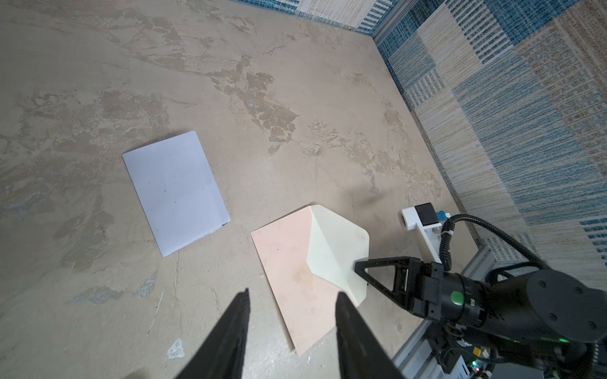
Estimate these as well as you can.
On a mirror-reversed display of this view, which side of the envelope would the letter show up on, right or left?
right

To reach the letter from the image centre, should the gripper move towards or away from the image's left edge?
towards

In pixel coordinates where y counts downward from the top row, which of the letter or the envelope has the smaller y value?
the letter

